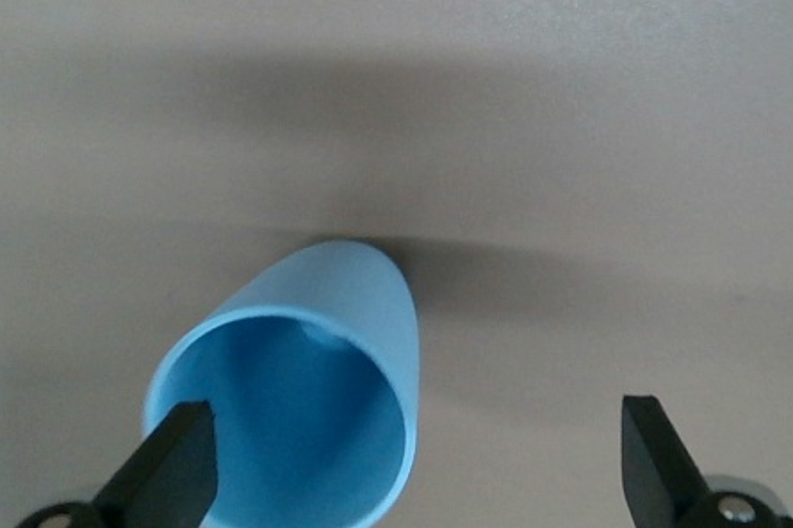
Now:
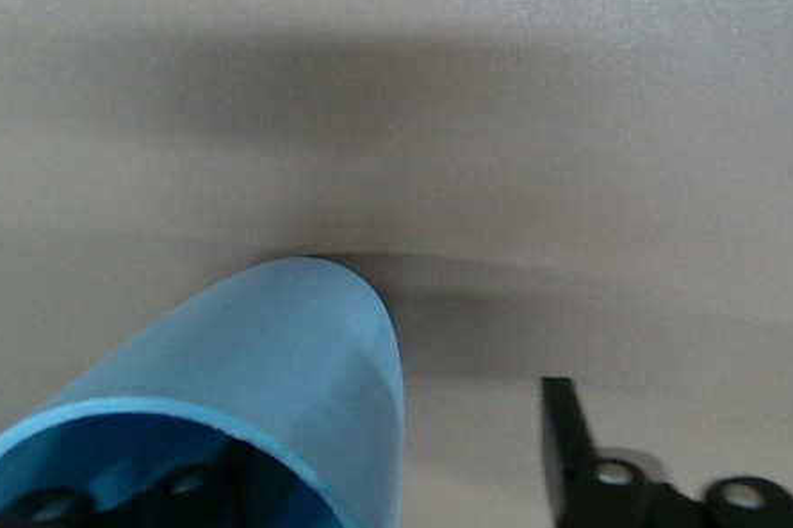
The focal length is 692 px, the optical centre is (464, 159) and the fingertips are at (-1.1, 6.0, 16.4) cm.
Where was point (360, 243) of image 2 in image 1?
[380, 226]
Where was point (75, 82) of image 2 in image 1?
[134, 96]
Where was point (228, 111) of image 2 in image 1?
[274, 124]
